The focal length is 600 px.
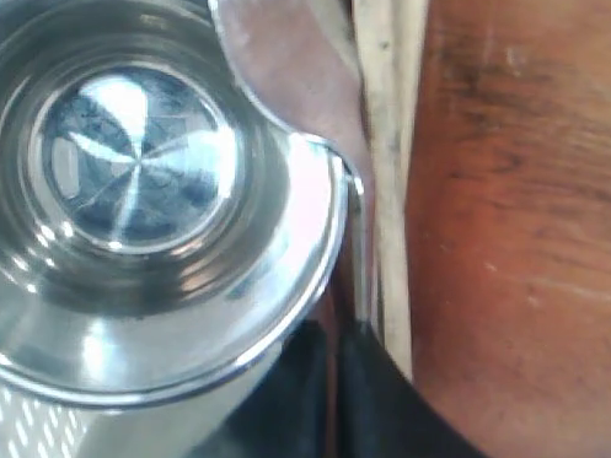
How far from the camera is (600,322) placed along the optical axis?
0.12 metres

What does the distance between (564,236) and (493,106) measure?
0.03 meters

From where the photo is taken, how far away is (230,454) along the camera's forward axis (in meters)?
0.07

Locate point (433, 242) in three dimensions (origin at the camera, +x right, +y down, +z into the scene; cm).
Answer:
(3.0, 0.3, 14.1)

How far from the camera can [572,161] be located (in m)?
0.11

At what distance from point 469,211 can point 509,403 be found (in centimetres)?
4.8

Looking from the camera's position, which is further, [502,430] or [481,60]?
[502,430]

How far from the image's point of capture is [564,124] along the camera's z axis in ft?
0.36

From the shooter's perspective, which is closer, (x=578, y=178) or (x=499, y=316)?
(x=578, y=178)

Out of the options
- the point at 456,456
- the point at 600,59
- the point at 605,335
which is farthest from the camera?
the point at 605,335

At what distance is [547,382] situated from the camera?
136 mm

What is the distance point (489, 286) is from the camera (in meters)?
0.14

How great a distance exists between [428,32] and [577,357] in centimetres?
7.4

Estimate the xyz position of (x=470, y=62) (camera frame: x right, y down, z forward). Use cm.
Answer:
(3.1, -3.2, 11.5)

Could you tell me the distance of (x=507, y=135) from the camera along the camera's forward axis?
0.385 ft

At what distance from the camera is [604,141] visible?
10.7cm

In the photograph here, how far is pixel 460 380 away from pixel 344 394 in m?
0.07

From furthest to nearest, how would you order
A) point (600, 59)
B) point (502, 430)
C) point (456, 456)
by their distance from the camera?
1. point (502, 430)
2. point (600, 59)
3. point (456, 456)

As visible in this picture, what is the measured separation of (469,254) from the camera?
0.447ft

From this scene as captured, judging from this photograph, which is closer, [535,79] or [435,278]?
[535,79]

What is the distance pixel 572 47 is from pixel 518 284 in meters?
0.05

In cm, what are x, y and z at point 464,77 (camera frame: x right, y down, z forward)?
(3.1, -2.9, 11.7)
